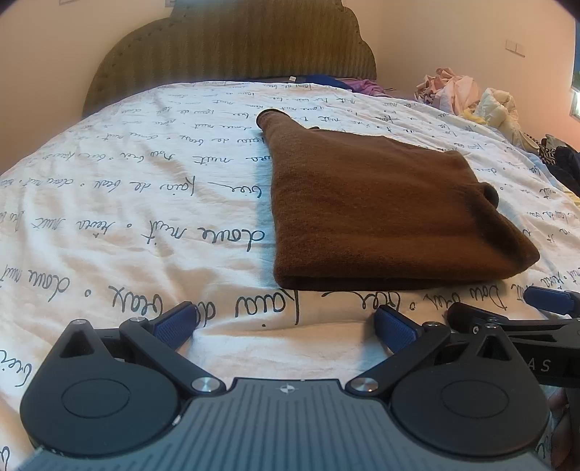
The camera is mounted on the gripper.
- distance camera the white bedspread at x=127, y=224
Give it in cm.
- Its depth is about 18.8 centimetres.
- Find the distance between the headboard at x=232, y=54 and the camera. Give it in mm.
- Its depth is about 977 millimetres.
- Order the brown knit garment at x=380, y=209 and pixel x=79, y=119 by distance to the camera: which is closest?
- Looks like the brown knit garment at x=380, y=209.
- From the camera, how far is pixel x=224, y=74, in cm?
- Maybe 101.7 centimetres.
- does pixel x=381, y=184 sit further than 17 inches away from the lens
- no
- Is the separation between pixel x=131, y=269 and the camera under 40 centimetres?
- yes
